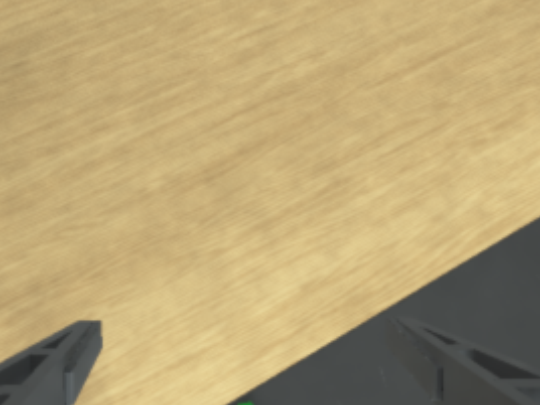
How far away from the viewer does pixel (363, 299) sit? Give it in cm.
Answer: 111.4 centimeters.
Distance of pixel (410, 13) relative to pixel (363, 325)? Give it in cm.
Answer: 138.9 centimeters.
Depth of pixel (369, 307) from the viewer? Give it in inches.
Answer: 43.5 inches.
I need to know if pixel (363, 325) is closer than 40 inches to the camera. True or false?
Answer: True.
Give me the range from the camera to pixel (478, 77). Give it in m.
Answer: 1.444 meters.
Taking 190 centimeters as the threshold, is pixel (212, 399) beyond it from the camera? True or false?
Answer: False.
